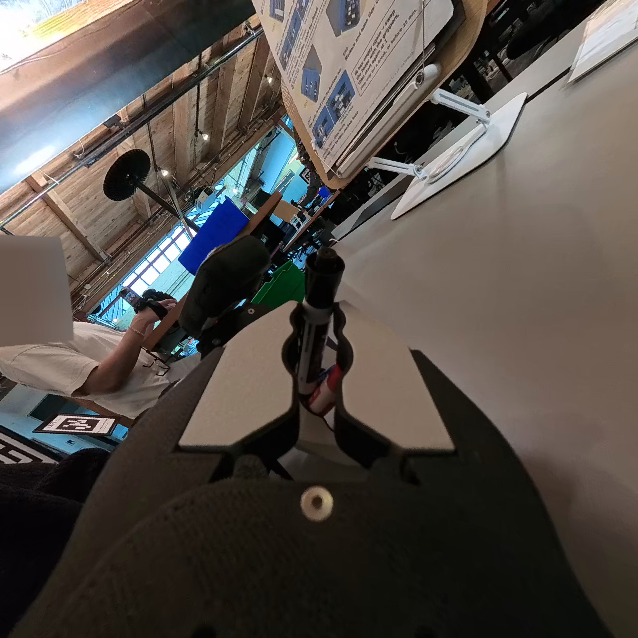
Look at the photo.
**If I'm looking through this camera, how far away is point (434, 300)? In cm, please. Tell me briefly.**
The range from the camera to point (434, 300) is 27.2 cm.

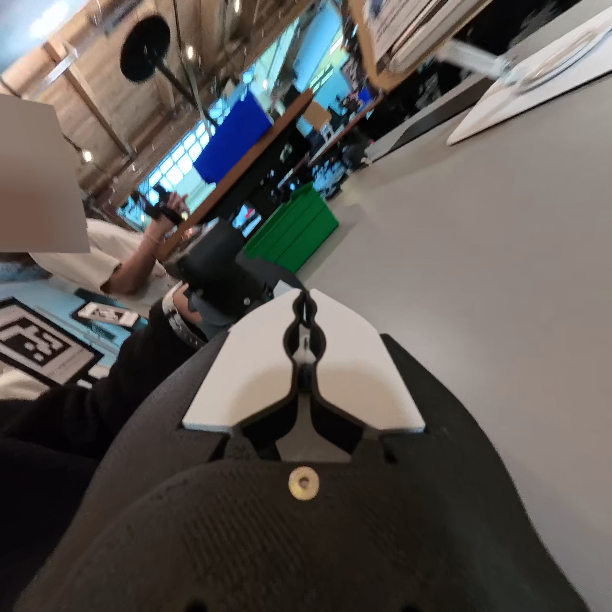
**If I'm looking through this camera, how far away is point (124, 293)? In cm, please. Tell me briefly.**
The range from the camera to point (124, 293) is 98.9 cm.

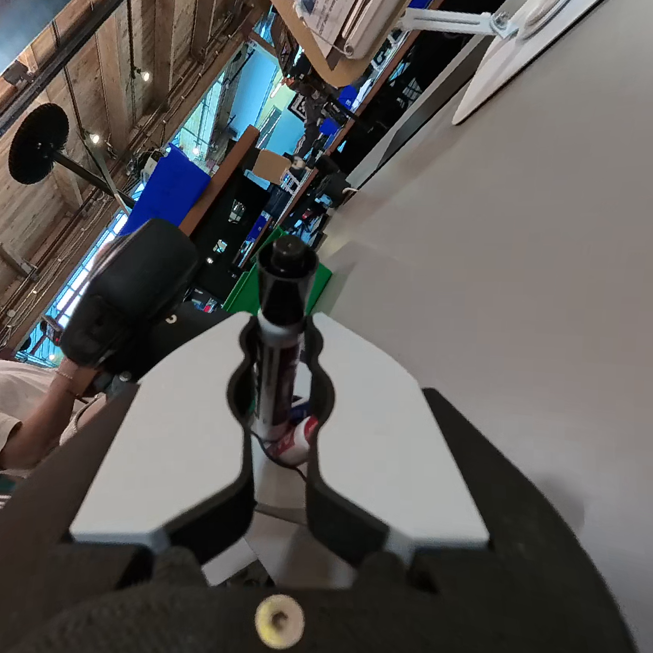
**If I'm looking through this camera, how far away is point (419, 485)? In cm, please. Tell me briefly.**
The range from the camera to point (419, 485) is 7.4 cm.

